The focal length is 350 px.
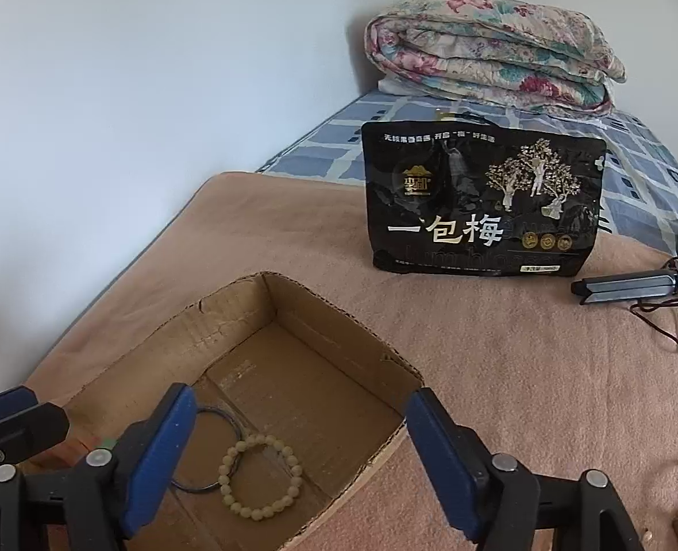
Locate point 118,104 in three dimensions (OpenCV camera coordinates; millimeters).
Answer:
(-271, -224, 345)

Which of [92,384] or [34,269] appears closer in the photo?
[92,384]

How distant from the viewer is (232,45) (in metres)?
0.493

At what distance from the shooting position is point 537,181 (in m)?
0.277

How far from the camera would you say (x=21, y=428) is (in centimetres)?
8.5

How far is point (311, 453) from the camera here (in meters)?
0.220

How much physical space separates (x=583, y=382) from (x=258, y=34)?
0.709 meters

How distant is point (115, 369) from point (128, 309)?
0.510ft

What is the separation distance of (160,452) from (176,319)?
189mm

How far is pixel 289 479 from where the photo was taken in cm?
20.7

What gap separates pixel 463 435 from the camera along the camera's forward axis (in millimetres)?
79

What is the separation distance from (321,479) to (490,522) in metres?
0.181

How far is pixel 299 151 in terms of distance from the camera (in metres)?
0.661

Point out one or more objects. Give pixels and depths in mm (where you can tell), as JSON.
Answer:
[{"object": "folded quilt", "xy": [490, 56], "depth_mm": 755}, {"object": "box", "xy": [329, 308], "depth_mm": 242}, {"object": "bead bracelet", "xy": [263, 513]}, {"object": "black snack bag", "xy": [481, 205], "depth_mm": 304}, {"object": "bangle", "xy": [214, 410]}]

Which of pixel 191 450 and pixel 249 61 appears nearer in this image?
pixel 191 450

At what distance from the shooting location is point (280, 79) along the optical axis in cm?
63.1

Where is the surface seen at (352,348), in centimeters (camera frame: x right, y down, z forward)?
(1.0, 5.1, 24.7)

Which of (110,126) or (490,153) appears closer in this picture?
(490,153)
